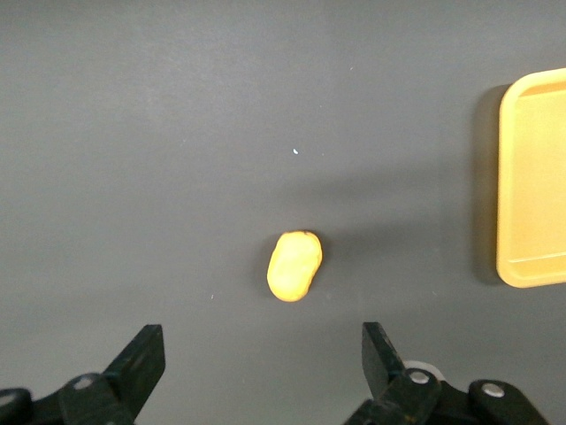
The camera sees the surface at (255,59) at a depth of 39 centimetres.
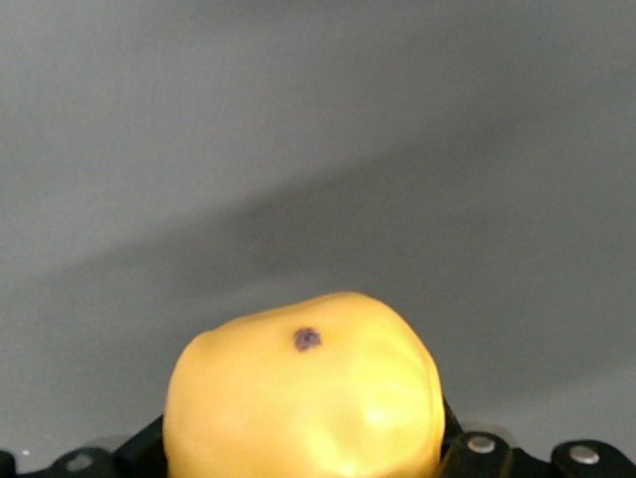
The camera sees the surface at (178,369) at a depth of 12 centimetres.
